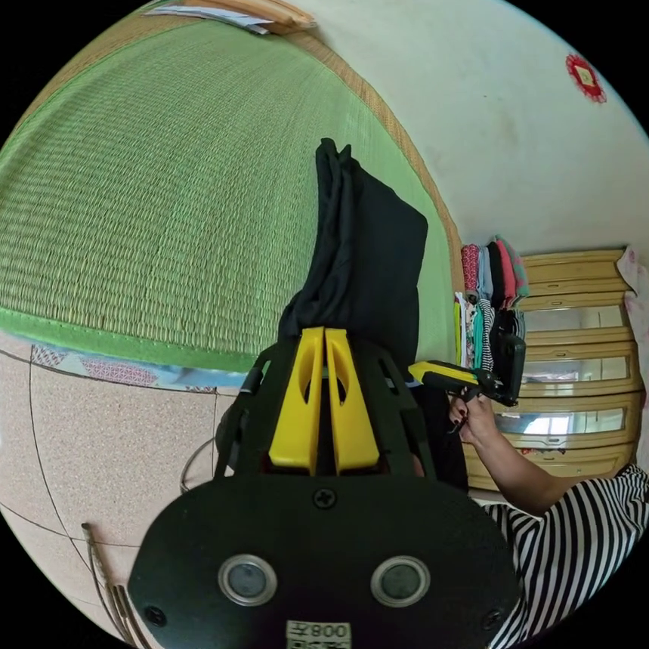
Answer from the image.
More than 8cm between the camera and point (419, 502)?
No
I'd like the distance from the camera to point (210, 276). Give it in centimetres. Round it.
14
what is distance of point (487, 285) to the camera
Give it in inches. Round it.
41
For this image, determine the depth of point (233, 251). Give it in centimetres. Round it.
15
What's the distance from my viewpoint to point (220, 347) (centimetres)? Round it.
14
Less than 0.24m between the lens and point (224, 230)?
Yes
